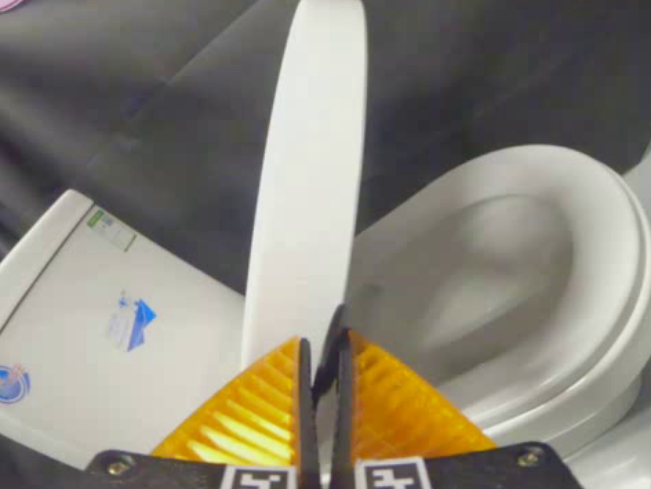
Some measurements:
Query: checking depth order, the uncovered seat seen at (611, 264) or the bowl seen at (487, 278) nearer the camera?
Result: The uncovered seat, by the look of it.
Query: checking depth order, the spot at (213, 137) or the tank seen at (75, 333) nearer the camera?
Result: The tank seen at (75, 333), by the look of it.
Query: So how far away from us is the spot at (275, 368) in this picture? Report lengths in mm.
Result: About 128 mm.
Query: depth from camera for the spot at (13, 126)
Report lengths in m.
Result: Approximately 0.676 m.
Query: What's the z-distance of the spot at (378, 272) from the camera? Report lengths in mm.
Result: Estimated at 524 mm.
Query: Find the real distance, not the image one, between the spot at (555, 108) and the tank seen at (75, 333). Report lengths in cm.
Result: The distance is about 77.1 cm.
